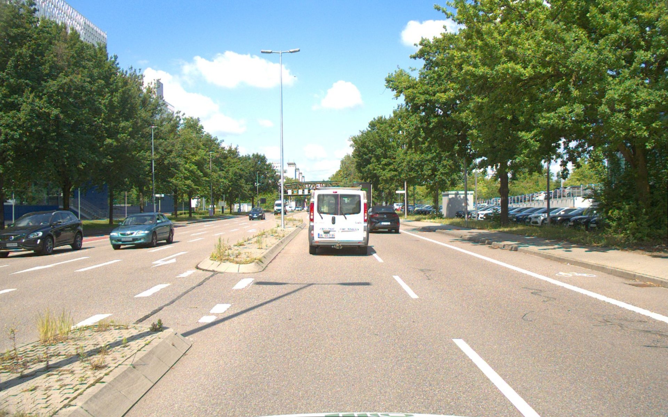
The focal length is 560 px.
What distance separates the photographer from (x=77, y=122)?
4047 centimetres

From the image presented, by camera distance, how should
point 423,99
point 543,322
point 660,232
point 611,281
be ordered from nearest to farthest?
point 543,322
point 611,281
point 660,232
point 423,99

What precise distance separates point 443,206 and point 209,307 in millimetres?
53598

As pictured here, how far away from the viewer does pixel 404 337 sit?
262 inches

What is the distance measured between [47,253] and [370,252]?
1324 cm

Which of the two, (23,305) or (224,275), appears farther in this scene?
(224,275)

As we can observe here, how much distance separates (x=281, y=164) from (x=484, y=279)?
23.0 metres

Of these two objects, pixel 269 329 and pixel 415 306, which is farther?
pixel 415 306

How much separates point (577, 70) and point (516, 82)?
4197 millimetres

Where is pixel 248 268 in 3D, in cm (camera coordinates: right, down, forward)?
(-206, 136, 1273)

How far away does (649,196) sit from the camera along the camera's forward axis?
65.8 ft

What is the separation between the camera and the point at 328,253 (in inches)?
694

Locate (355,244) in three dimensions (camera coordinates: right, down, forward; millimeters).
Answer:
(476, 1107, 16521)

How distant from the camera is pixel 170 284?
1086cm

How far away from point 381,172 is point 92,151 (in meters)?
33.8

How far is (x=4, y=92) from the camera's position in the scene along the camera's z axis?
3566cm

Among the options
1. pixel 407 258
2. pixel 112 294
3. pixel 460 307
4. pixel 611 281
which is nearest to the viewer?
pixel 460 307

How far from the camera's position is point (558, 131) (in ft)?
69.2

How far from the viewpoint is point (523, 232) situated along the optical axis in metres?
26.4

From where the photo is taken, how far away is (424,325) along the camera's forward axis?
726cm

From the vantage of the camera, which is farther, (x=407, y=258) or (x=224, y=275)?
(x=407, y=258)

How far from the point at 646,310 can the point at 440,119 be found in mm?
22634

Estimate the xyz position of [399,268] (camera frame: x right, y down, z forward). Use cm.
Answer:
(151, 149, 1400)
